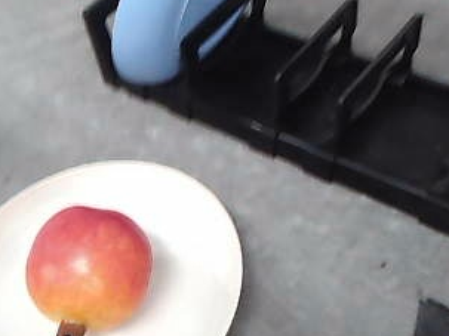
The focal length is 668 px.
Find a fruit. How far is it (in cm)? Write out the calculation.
Location: (89, 268)
Edges: (36, 307), (143, 231)
Span in pixels = sqrt((143 - 36)^2 + (307 - 231)^2) = 131 px
Physical span ≈ 8.0 cm
Distance from the camera = focal length * physical span / span in pixels = 668 * 8.0 / 131 = 40.8 cm
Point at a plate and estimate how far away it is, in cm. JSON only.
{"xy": [186, 329], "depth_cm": 42.3}
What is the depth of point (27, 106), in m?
0.61
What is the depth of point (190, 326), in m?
0.42
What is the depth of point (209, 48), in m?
0.55
